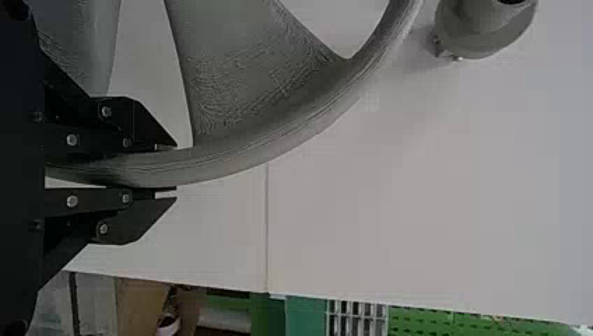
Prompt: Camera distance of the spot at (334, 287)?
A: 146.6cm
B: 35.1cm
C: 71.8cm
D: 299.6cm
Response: B

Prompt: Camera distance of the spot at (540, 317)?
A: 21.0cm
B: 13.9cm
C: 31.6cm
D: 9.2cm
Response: C

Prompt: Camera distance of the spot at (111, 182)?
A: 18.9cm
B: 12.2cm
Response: B

